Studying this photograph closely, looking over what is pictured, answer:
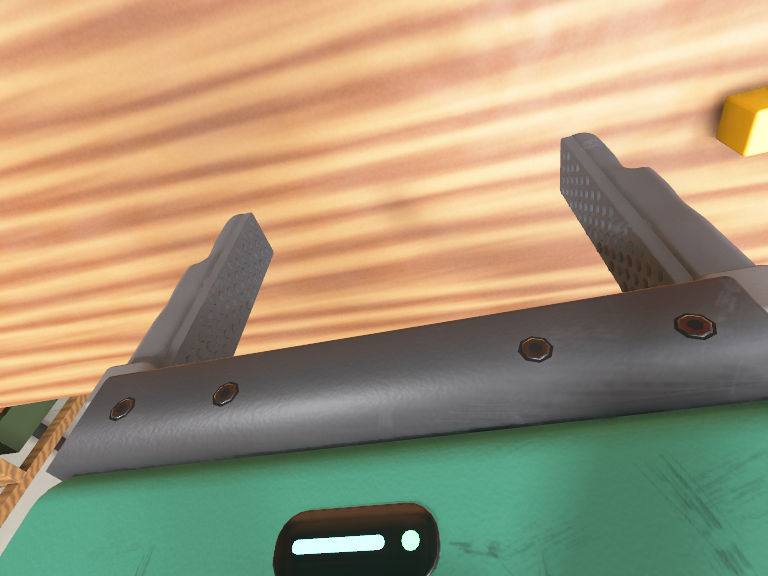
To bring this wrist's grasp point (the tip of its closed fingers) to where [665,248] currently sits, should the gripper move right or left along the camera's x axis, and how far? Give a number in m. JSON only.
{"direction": "right", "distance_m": 0.052}

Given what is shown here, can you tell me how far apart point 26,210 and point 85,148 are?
75mm

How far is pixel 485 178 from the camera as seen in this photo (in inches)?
9.68

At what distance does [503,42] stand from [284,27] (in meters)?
0.107

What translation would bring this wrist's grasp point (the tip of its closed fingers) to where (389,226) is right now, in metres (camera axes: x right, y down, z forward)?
(-0.003, -0.009, 0.121)

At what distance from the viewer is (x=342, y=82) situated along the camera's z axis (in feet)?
0.699

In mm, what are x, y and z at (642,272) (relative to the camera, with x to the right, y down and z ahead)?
(58, -3, 90)

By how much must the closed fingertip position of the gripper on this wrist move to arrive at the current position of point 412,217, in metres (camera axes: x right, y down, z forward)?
(0.012, -0.014, 0.116)

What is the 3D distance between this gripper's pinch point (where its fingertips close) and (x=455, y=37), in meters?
0.107

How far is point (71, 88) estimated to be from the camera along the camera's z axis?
21.9cm

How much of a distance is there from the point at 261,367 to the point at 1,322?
41.0cm

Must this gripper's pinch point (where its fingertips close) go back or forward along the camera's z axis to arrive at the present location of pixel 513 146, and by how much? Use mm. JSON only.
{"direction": "forward", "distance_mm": 83}

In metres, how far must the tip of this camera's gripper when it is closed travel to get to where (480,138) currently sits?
0.108

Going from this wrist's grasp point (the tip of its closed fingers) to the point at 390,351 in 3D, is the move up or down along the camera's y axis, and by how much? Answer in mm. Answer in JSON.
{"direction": "down", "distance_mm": 42}

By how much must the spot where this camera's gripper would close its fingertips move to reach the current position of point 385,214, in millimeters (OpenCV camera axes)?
(-5, -16, 115)

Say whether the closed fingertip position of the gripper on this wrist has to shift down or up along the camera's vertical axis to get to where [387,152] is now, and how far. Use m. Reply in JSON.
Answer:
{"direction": "up", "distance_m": 0.047}

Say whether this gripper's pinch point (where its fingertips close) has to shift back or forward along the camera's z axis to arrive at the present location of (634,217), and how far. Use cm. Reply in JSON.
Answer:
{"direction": "back", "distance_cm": 5.5}

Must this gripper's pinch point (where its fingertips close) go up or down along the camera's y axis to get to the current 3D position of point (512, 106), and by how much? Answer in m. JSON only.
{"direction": "up", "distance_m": 0.066}

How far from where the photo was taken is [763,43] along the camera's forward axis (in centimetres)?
19.6

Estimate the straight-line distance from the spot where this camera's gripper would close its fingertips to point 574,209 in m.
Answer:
0.059
